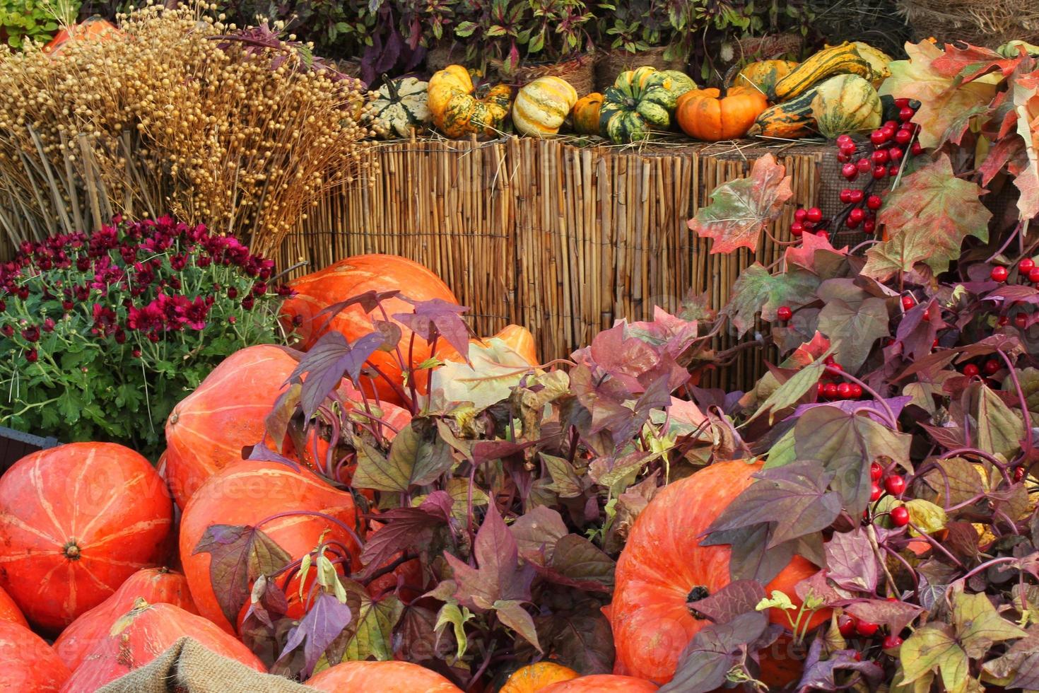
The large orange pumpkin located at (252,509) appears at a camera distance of 2.03 meters.
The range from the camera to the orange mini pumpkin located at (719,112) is 2.77 meters.
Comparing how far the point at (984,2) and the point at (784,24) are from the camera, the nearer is the point at (984,2).
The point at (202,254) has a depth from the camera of 2.62 meters.
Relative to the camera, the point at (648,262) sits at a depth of 2.73 meters.
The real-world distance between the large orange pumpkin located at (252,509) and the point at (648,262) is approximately 1.00 meters.
